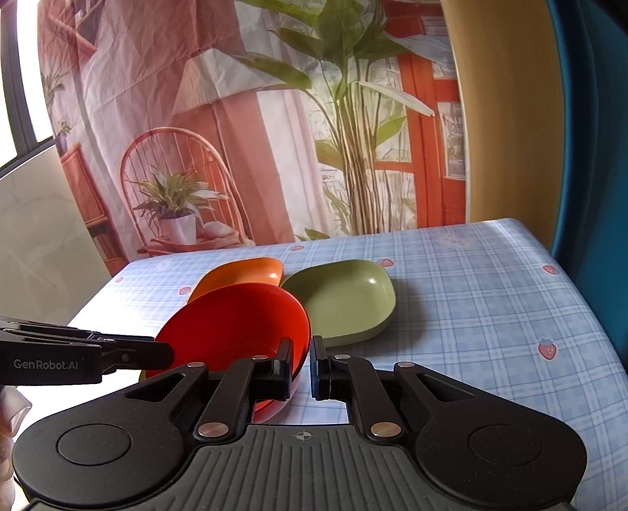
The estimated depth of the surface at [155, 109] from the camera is 22.7 inches.
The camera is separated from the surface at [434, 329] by 12.4 inches.
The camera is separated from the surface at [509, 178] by 18.5 inches.
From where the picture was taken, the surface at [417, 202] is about 21.5 inches away.
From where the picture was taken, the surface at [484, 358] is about 10.2 inches away.
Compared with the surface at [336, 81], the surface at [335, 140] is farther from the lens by 2.8 inches.
